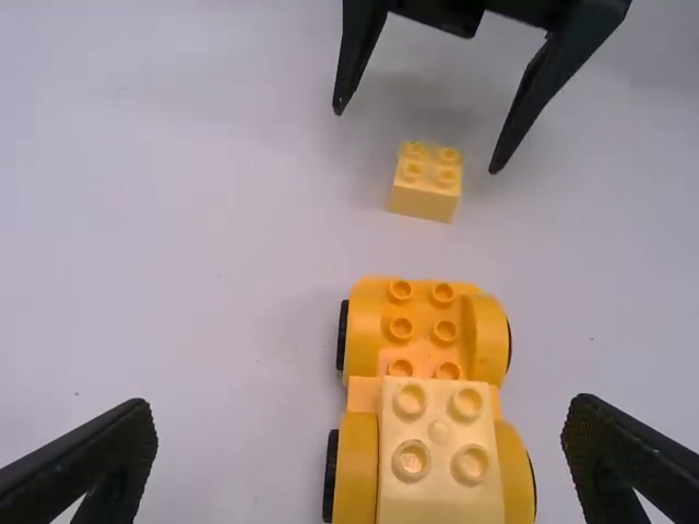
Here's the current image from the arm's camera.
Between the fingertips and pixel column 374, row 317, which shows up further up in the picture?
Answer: pixel column 374, row 317
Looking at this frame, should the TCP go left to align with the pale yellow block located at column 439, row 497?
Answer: no
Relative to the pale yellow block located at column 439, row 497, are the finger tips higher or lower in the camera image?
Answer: higher
